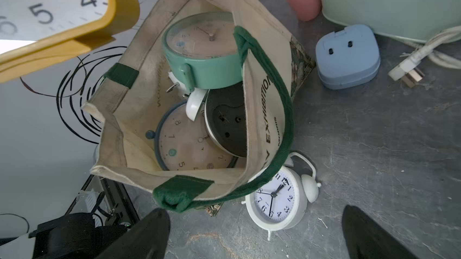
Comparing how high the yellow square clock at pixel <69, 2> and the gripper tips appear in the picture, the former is higher.
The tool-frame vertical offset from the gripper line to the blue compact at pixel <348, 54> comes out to 1.4 inches up.
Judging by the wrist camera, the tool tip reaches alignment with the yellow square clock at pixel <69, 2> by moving up.
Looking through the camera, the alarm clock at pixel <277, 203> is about 10.5 inches away.
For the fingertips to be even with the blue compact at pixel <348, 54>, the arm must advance 9.2 inches.
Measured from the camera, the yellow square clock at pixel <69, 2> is 4.3 inches away.
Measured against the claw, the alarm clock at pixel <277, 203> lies right.
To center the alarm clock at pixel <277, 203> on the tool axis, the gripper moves 1.2 inches right and 5.6 inches down.
